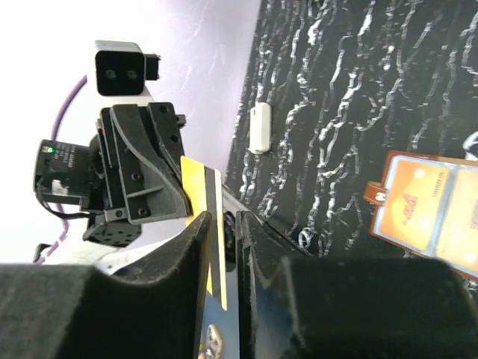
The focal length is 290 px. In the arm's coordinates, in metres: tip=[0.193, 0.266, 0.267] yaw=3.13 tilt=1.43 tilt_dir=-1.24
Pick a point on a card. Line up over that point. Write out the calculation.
Card: pixel (200, 188)
Where the gripper would land: right of the image
Gap right in the image ≈ -0.021 m
Gap up in the image ≈ 0.020 m
Image right, in the arm's axes = (cos(yaw), sin(yaw)) = (cos(3.13), sin(3.13)) = (-1.000, 0.012)
Image up, in the arm's axes = (-sin(yaw), cos(yaw)) = (-0.012, -1.000)
Move = gap right · image right + gap up · image up = -0.021 · (-1.000, 0.012) + 0.020 · (-0.012, -1.000) = (0.021, -0.020) m
Target = tip + move = (0.193, 0.266) + (0.021, -0.020) = (0.214, 0.246) m
Length of the move = √(0.021² + (-0.020)²) = 0.029 m
Already lined up (within 0.02 m)? 0.029 ≥ 0.02, so no
